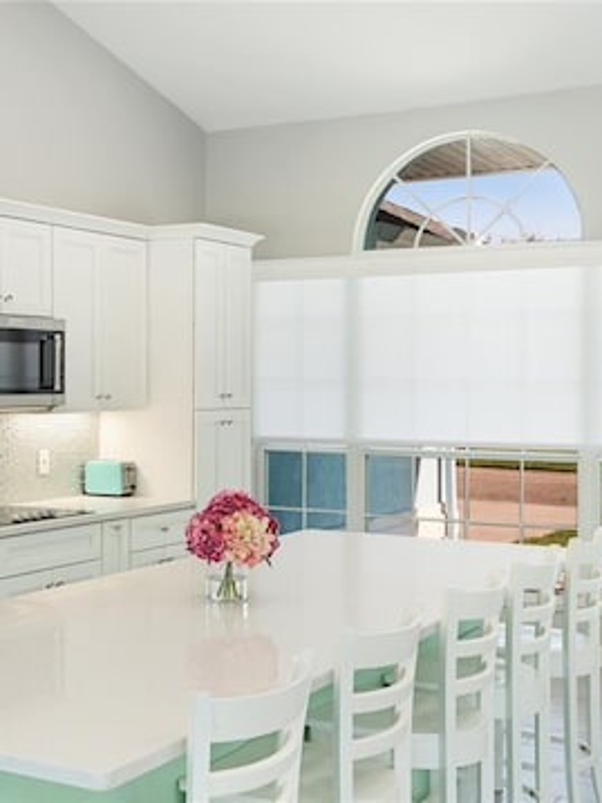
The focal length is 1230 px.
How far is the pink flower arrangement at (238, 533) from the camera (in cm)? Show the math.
Edges: (185, 529), (279, 529)
True size ≈ 27.4 cm
Apparent size = 279 - 185 = 94 px
Depth = focal length · true size / apparent size = 1230 · 27.4 / 94 = 358.5 cm
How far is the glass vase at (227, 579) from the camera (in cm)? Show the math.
Edges: (205, 582), (249, 582)
True size ≈ 13.3 cm
Apparent size = 249 - 205 = 44 px
Depth = focal length · true size / apparent size = 1230 · 13.3 / 44 = 371.8 cm
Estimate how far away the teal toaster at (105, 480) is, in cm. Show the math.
Edges: (81, 477), (137, 477)
True size ≈ 31.4 cm
Apparent size = 137 - 81 = 56 px
Depth = focal length · true size / apparent size = 1230 · 31.4 / 56 = 689.7 cm
